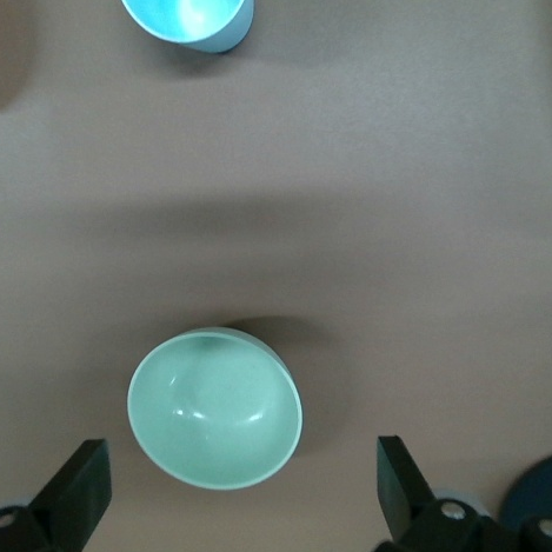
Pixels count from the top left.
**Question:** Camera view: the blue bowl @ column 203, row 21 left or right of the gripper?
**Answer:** left

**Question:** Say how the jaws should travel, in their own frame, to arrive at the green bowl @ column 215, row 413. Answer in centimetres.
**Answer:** 3.8 cm left, 8.4 cm down, 22.1 cm forward

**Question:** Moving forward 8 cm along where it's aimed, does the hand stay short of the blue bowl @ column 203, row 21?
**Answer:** yes

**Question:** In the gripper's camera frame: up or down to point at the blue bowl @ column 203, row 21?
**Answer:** up

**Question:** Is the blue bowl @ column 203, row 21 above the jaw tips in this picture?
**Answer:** yes

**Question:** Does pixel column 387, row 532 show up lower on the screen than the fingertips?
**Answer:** yes

